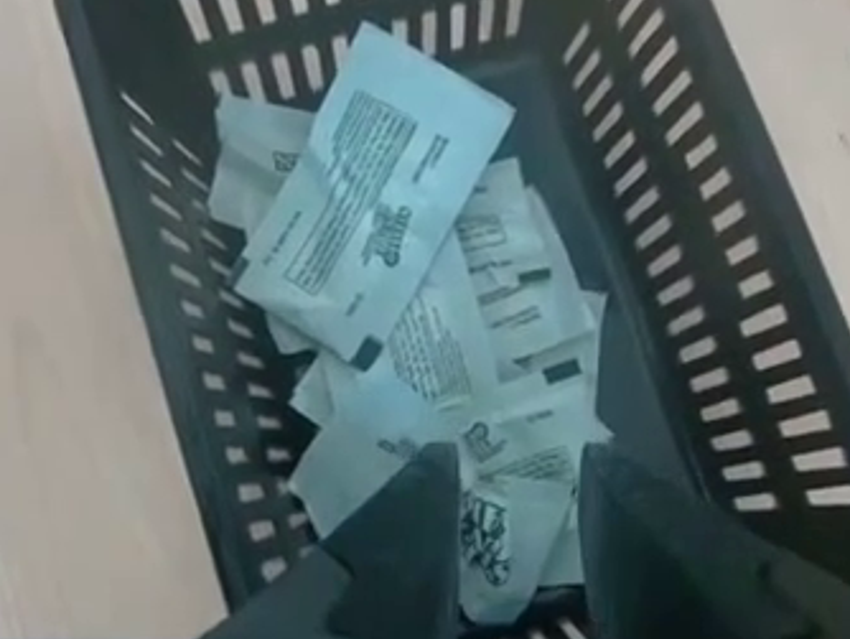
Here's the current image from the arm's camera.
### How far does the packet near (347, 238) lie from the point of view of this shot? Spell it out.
seventeen centimetres

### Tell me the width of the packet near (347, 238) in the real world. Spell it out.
three centimetres

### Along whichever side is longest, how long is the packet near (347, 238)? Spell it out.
six centimetres

